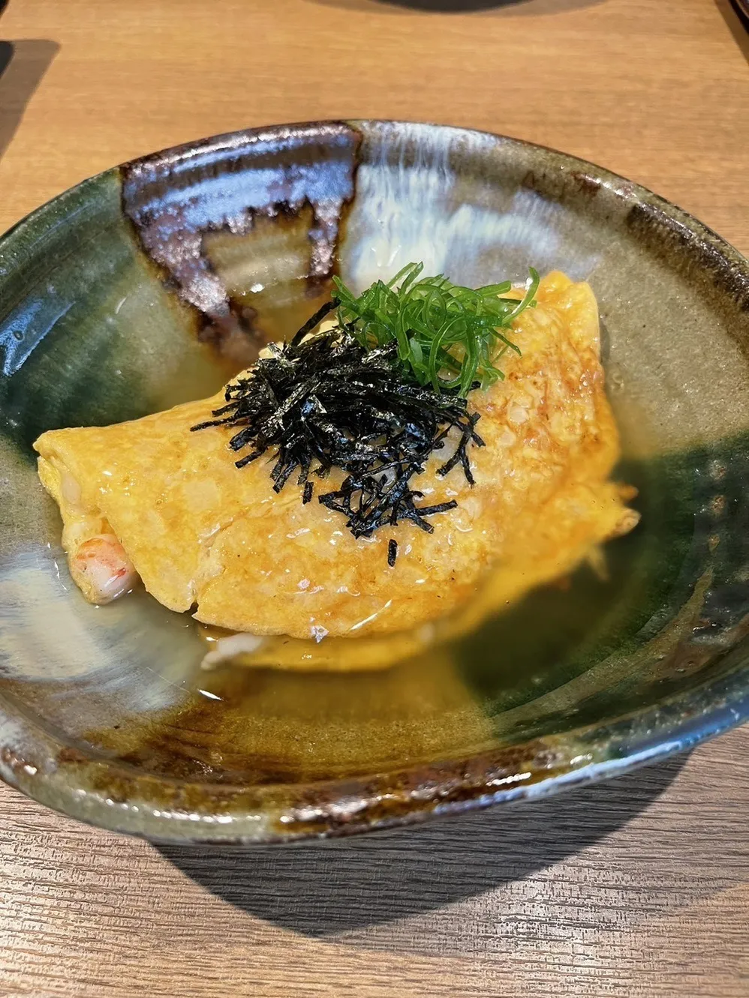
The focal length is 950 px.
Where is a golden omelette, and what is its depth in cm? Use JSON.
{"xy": [310, 547], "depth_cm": 24.1}
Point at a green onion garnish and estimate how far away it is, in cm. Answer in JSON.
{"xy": [437, 325], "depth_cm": 25.0}
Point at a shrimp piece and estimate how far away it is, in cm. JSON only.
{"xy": [103, 569], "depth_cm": 24.0}
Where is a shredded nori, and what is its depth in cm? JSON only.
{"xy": [347, 427], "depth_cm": 24.2}
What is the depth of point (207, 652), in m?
0.24
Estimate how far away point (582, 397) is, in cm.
27.9
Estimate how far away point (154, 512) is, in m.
0.24
